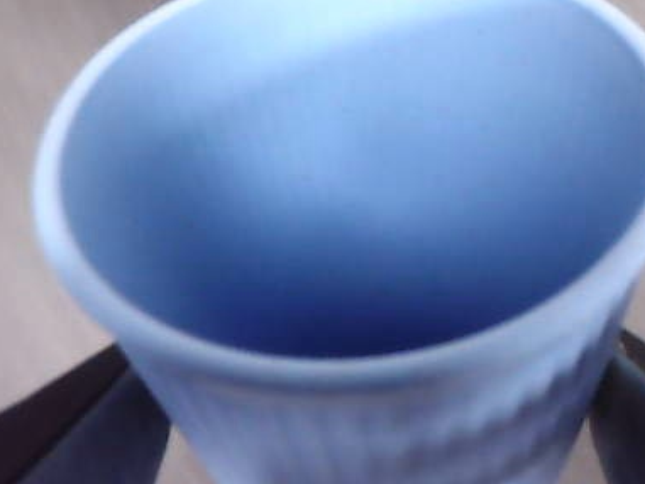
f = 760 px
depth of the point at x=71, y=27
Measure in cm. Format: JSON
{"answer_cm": 26.6}
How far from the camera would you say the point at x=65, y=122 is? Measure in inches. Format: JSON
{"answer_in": 3.9}
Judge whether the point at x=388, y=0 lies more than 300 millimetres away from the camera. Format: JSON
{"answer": false}
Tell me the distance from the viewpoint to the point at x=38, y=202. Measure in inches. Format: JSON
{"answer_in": 3.6}
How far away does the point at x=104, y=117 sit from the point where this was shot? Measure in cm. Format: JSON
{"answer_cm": 10.8}
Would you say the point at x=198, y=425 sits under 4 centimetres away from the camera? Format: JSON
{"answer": false}
